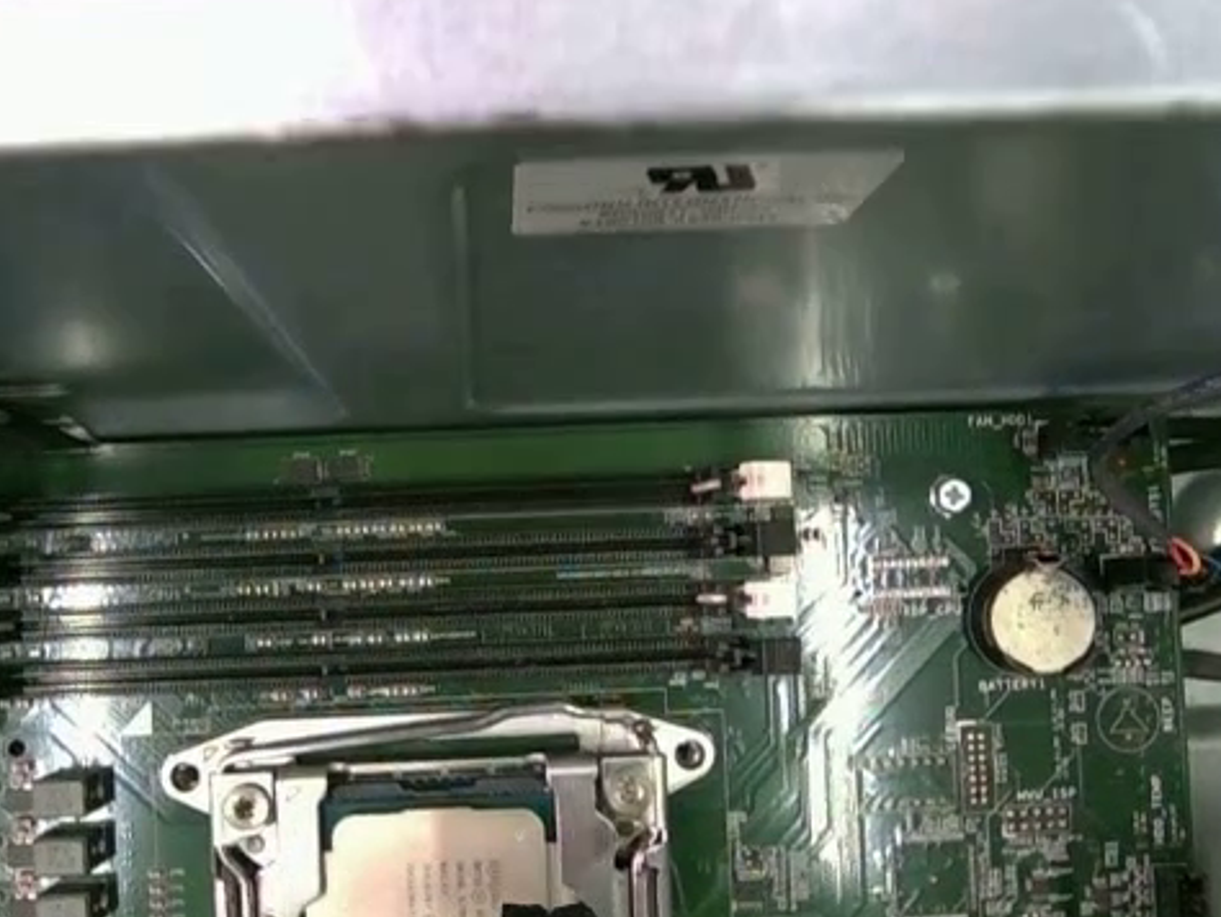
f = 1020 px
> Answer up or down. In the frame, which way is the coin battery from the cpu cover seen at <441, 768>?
up
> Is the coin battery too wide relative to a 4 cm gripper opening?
No
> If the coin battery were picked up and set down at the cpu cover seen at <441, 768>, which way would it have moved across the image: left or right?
left
